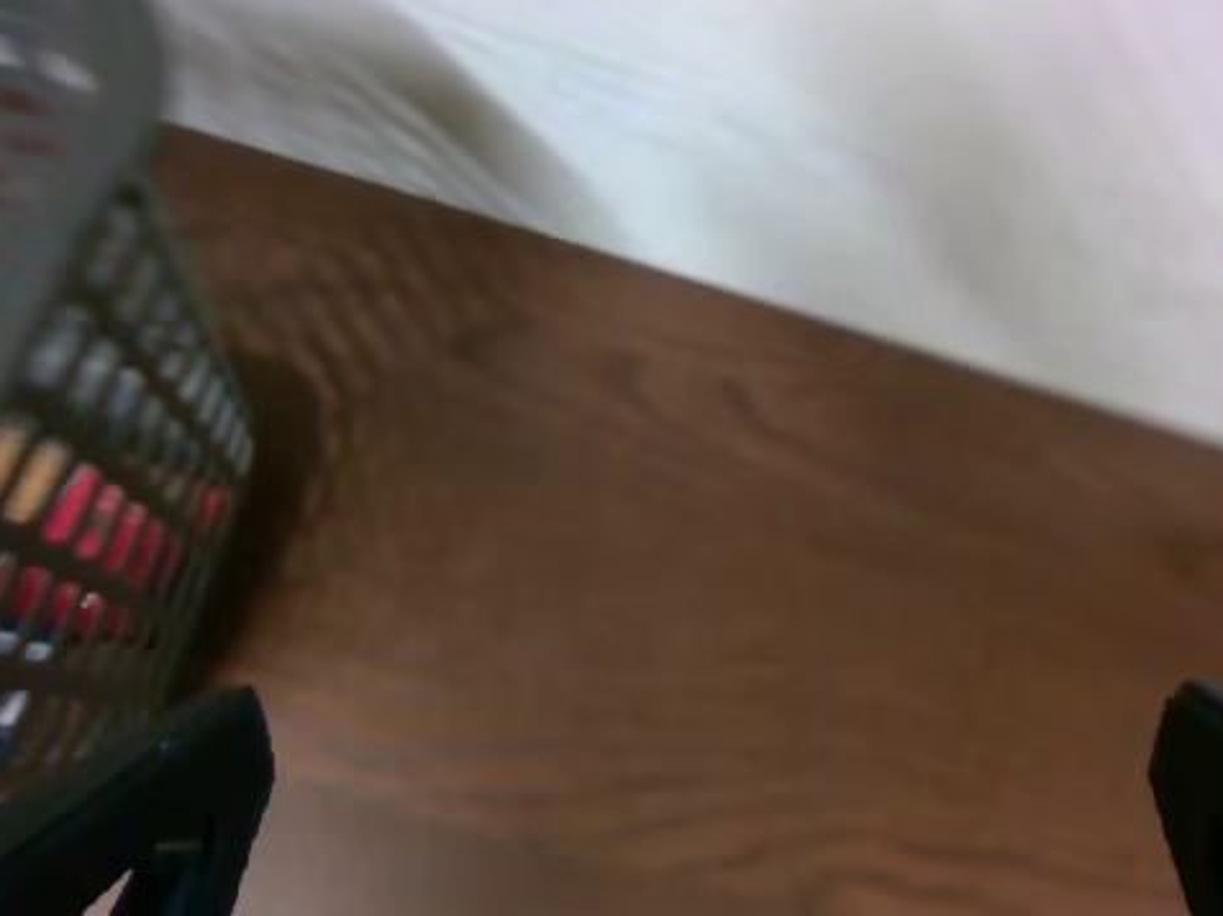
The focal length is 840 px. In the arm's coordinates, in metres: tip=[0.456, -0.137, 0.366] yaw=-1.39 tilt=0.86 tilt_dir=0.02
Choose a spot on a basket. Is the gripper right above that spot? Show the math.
Basket: pixel (75, 419)
Spot straight below the gripper: (588, 804)
Gap right in the picture ~ -0.174 m
Gap up in the picture ~ 0.105 m
Picture right, in the arm's axes = (cos(yaw), sin(yaw)) = (cos(-1.39), sin(-1.39)) = (0.180, -0.984)
Picture up, in the arm's axes = (-sin(yaw), cos(yaw)) = (0.984, 0.180)
Move = gap right * picture right + gap up * picture up = -0.174 * (0.180, -0.984) + 0.105 * (0.984, 0.180) = (0.072, 0.190) m
Target = tip + move = (0.456, -0.137) + (0.072, 0.190) = (0.528, 0.053) m
Length of the move = sqrt(0.072**2 + 0.190**2) = 0.203 m
Lined up (within 0.02 m)? 0.203 >= 0.02, so no
